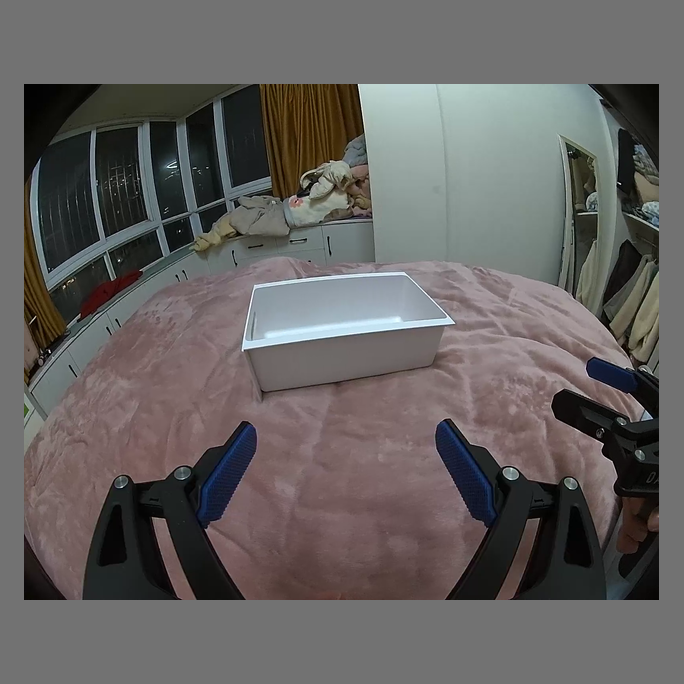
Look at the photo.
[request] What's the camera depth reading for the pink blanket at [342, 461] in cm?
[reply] 26.5 cm
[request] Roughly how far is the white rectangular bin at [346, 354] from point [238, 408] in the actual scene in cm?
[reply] 17.2 cm
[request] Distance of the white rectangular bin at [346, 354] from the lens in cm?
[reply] 33.3 cm
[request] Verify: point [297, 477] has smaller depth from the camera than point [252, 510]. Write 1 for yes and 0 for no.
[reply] 0
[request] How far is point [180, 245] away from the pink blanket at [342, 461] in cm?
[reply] 284.4 cm
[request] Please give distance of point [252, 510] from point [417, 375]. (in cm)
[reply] 29.4 cm
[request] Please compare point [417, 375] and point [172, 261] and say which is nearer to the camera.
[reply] point [417, 375]
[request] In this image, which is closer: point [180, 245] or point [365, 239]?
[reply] point [365, 239]
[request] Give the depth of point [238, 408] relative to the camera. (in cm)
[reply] 31.9 cm
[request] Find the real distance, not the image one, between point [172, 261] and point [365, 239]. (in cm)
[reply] 150.5 cm
